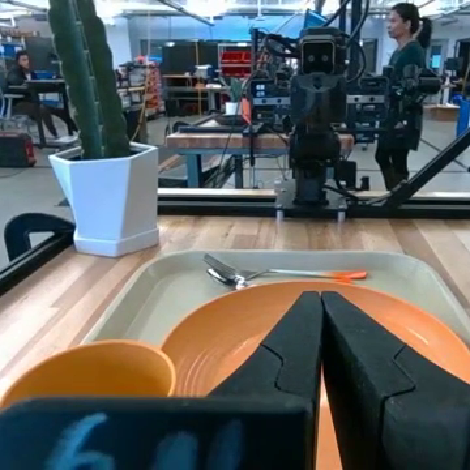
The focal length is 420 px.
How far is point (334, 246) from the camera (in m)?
0.636
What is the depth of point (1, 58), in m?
4.713
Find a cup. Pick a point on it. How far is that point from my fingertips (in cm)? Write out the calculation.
Where the fingertips would meet: at (324, 313), depth ≈ 11.0 cm
Cup: at (115, 367), depth ≈ 23.1 cm
Forward = object depth − fingertip depth = 23.1 − 11.0 = 12.1 cm
Right of the fingertips ≈ -10.3 cm
Down from the fingertips ≈ 5.2 cm
Total distance = √(forward² + right² + down²) = √(12.1² + (-10.3)² + 5.2²) = 16.7 cm
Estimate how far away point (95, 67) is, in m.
0.536
